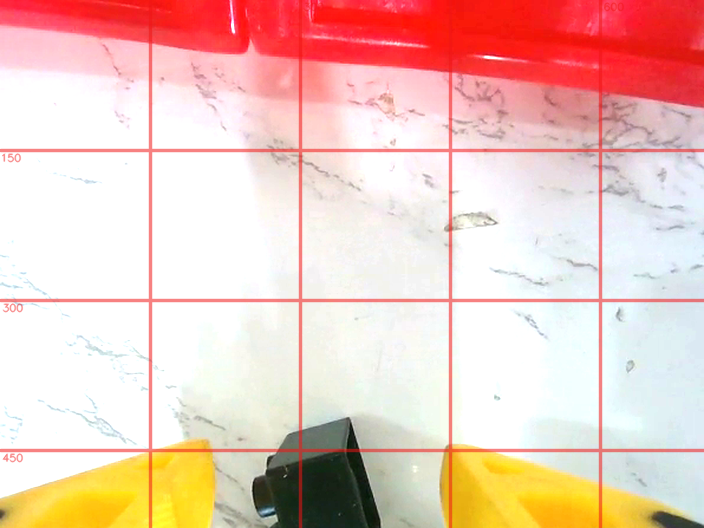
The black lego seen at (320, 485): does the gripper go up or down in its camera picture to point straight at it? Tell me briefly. Should be down.
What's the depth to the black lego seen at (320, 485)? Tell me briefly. Maybe 0.10 meters.
